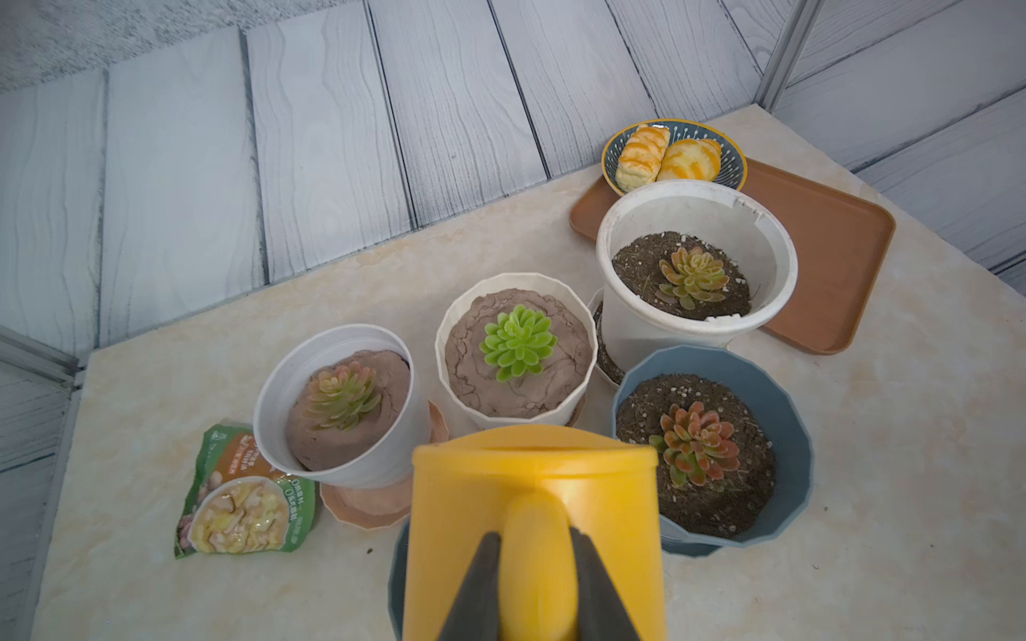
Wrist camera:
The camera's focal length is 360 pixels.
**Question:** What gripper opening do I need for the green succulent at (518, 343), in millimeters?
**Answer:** 59 mm

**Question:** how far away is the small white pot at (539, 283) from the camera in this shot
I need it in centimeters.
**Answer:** 33.1 cm

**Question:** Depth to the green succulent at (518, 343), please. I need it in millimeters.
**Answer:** 294 mm

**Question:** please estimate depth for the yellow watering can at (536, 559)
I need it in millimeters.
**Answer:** 63 mm

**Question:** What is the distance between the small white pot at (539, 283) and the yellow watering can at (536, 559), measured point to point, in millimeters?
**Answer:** 281 mm

